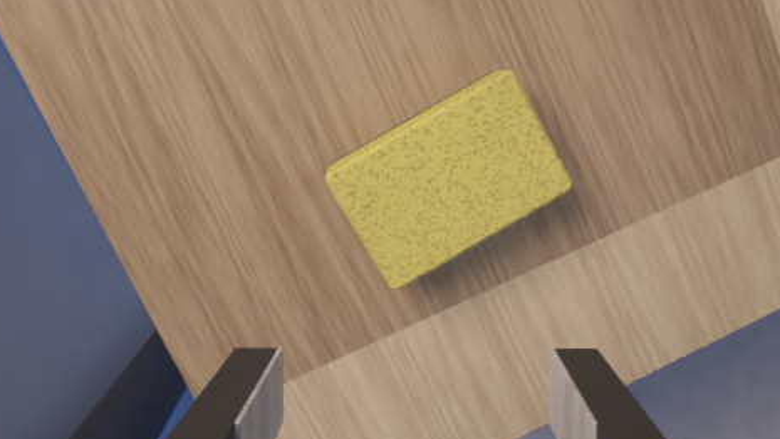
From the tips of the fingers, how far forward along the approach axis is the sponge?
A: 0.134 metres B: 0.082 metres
A
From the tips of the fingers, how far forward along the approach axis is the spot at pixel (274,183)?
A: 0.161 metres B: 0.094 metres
A
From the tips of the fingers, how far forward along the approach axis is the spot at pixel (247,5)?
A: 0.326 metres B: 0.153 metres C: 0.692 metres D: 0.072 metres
B
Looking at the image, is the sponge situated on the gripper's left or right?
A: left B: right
B
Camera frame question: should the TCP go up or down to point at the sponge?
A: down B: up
B
